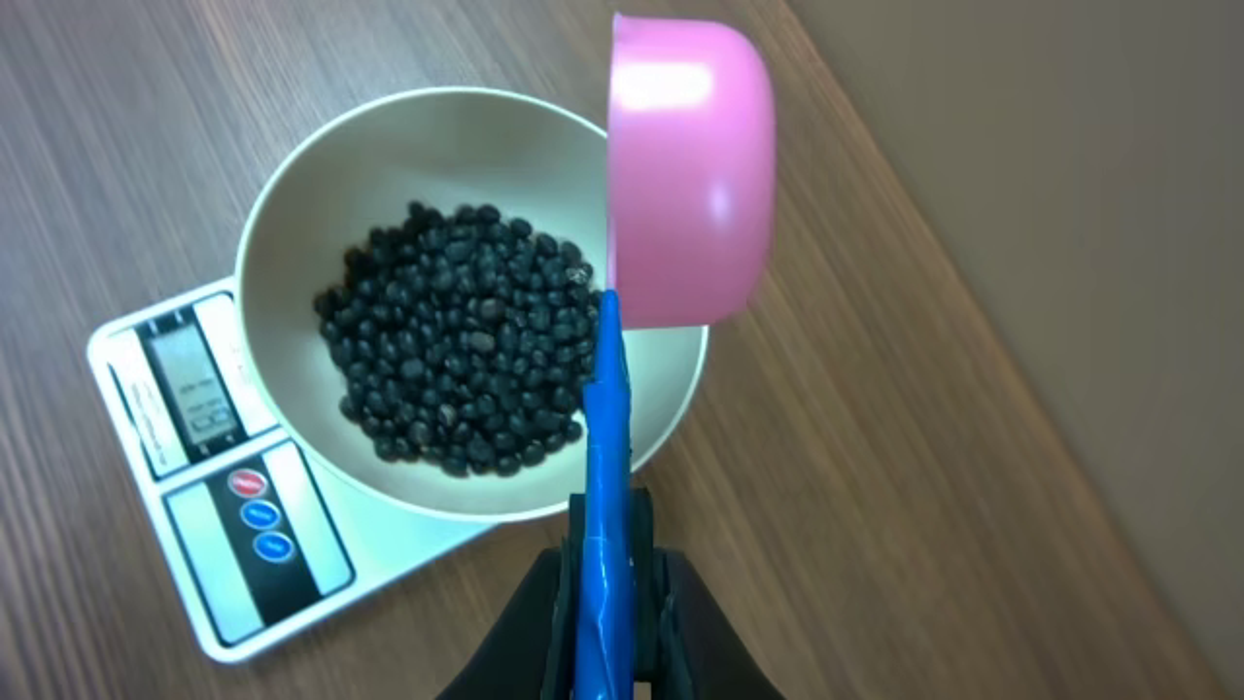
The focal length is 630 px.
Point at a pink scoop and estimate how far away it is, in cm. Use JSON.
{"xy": [681, 282], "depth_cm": 13.9}
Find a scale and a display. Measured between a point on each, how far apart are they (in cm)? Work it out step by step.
Scale: at (282, 543), depth ≈ 25.8 cm
Display: at (197, 387), depth ≈ 26.8 cm
Gap in the image plane ≈ 7.6 cm
Depth gap = 26.8 - 25.8 = 1.0 cm
Total distance = √(gap in the image plane² + depth gap²) = √(7.6² + 1.0²) = 7.7 cm
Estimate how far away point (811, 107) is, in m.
0.439
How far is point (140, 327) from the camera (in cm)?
27.0
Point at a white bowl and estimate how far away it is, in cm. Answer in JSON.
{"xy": [448, 146], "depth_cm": 26.9}
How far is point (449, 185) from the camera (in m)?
0.287
